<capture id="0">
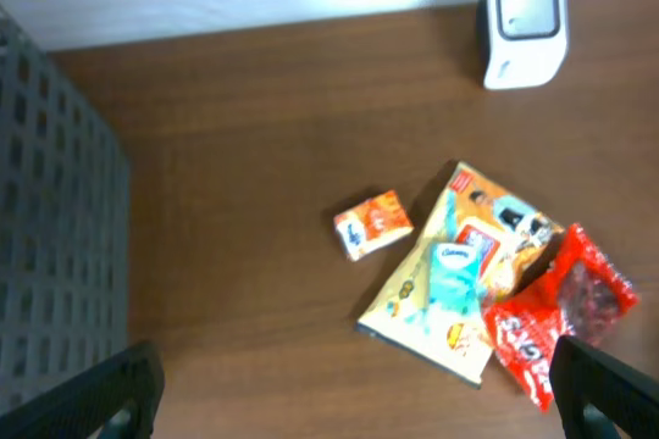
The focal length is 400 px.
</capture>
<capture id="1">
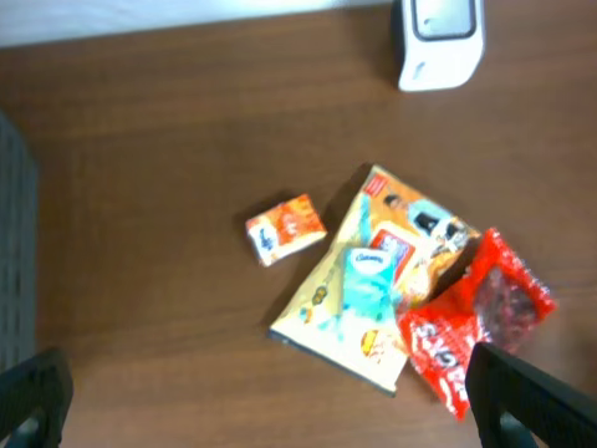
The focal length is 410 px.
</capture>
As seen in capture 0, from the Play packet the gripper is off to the left.
